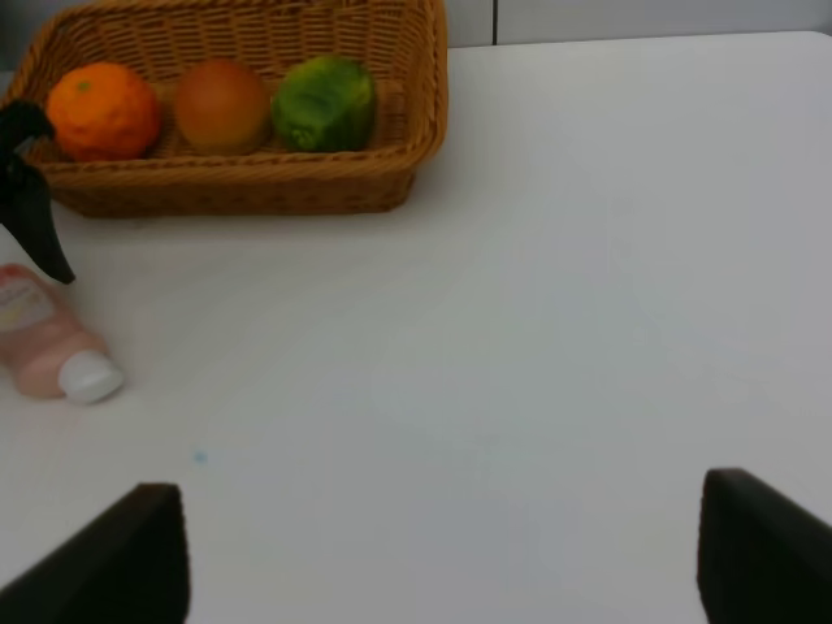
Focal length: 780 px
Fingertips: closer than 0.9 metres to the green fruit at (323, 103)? yes
